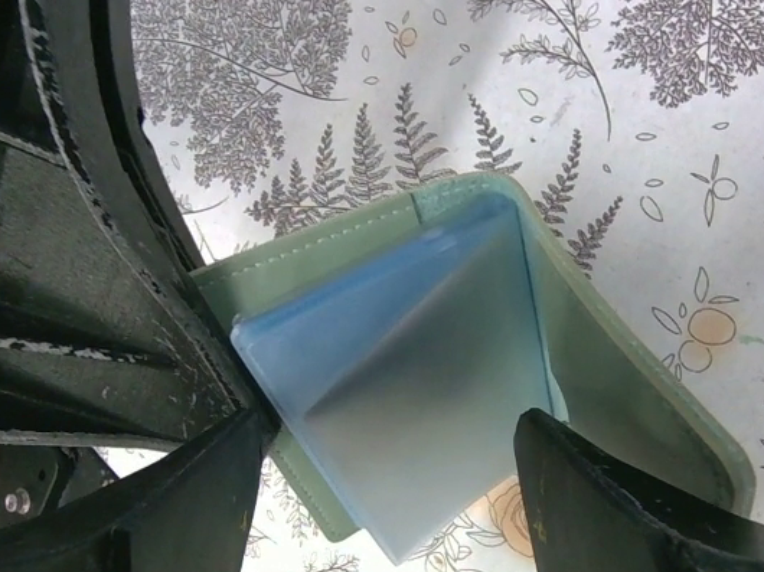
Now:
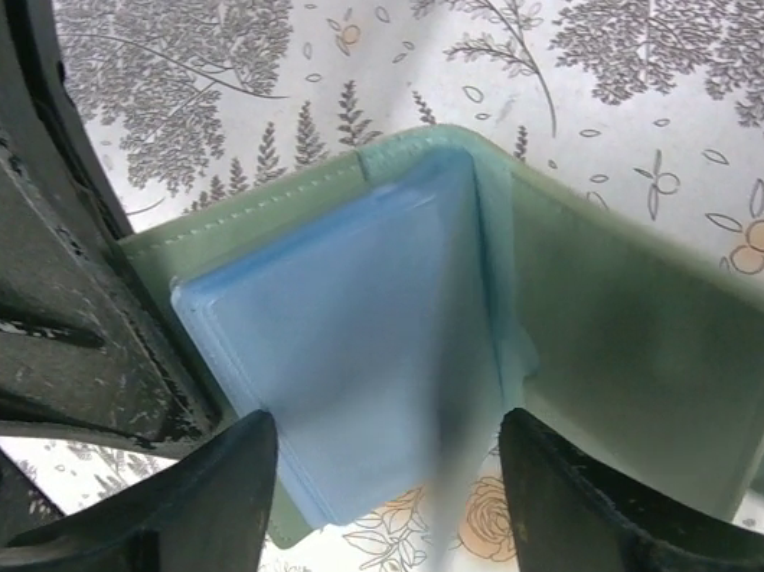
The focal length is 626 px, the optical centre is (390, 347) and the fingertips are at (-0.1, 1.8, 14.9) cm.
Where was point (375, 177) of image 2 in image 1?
[429, 219]
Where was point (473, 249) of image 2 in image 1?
[520, 283]
